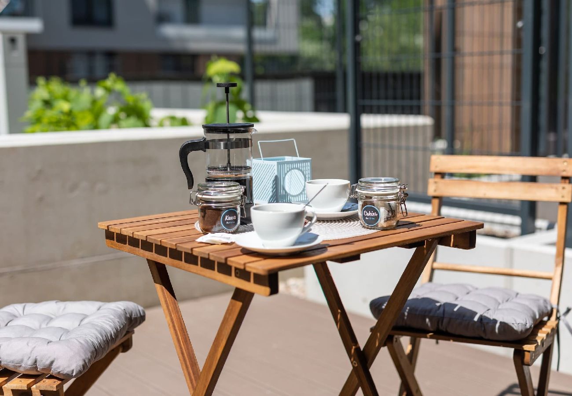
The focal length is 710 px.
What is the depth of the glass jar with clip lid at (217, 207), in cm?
183.2
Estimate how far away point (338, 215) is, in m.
1.979
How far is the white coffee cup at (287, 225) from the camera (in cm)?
161.4
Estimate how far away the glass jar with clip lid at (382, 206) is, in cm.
186.5
